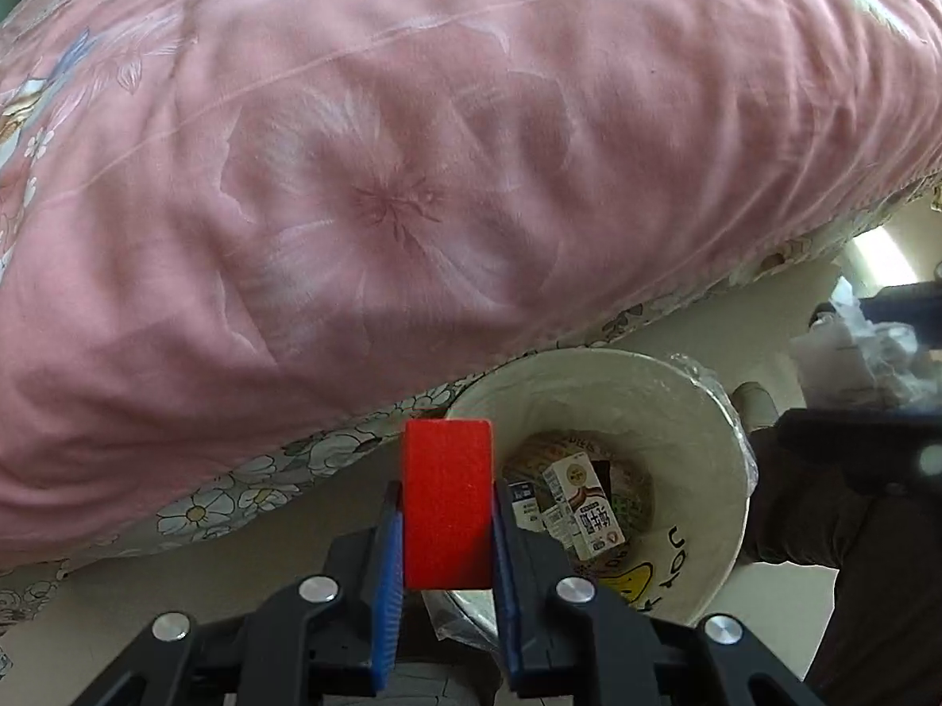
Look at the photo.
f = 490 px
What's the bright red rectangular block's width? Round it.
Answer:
~0.02 m
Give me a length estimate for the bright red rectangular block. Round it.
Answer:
~0.04 m
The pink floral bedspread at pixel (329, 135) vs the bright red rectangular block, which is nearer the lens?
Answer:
the bright red rectangular block
